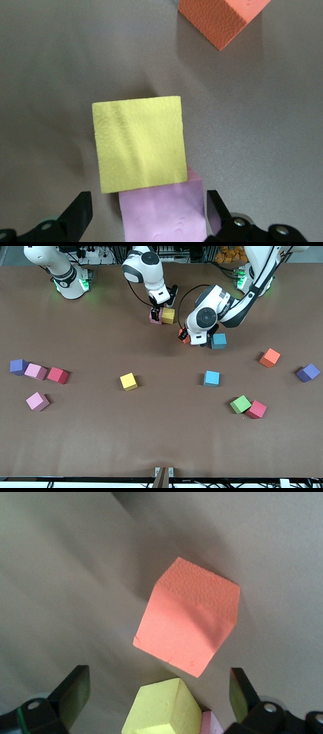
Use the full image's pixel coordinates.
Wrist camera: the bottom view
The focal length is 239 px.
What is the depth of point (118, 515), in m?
0.21
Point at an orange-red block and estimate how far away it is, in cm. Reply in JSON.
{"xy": [188, 618], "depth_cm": 16.3}
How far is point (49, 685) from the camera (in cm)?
36.5
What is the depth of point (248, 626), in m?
0.22
